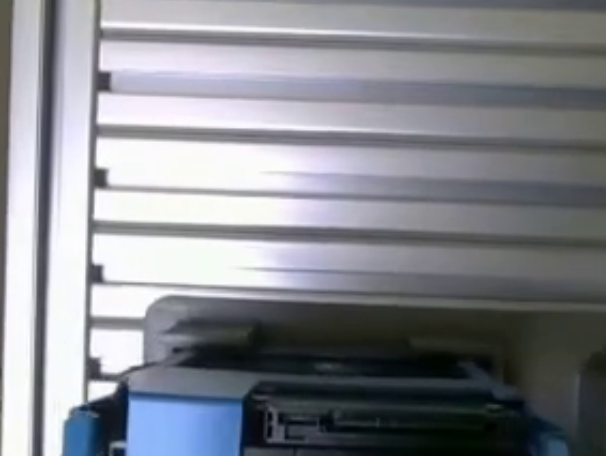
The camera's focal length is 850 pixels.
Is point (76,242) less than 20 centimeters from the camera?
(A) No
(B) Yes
A

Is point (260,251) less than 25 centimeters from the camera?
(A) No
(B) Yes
A

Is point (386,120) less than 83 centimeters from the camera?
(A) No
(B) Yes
B

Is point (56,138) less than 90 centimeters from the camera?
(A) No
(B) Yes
B

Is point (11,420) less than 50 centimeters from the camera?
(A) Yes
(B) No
A

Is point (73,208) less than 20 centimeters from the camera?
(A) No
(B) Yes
A

